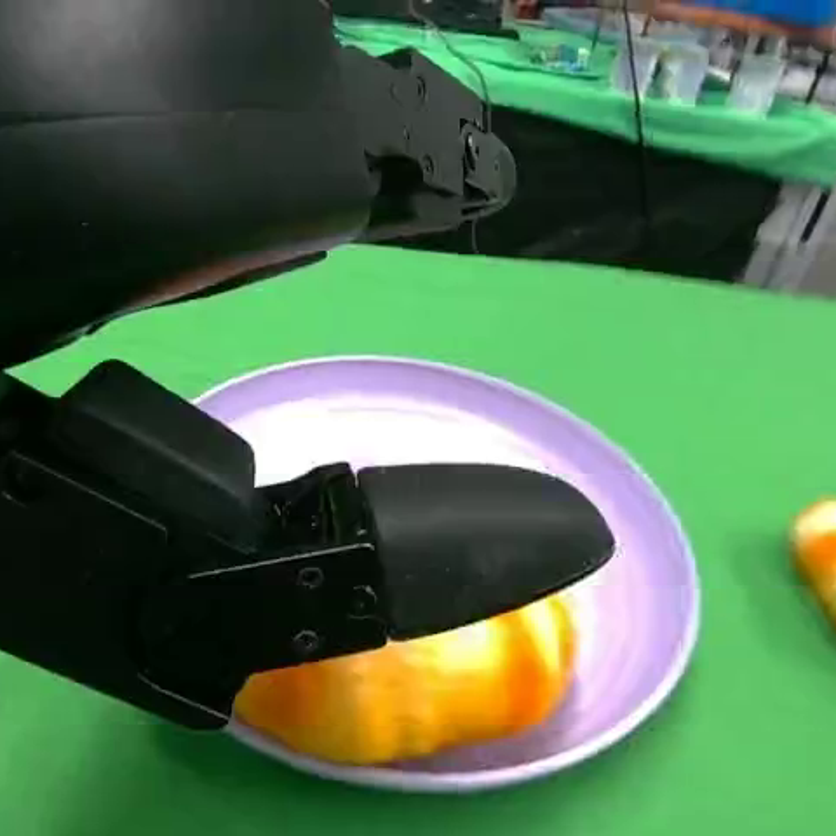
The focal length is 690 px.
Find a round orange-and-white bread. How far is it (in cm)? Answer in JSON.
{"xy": [427, 690], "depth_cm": 16.1}
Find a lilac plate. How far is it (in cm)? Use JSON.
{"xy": [392, 420], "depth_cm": 30.3}
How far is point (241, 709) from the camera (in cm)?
16.5
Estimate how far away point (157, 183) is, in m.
0.07
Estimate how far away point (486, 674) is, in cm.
16.6
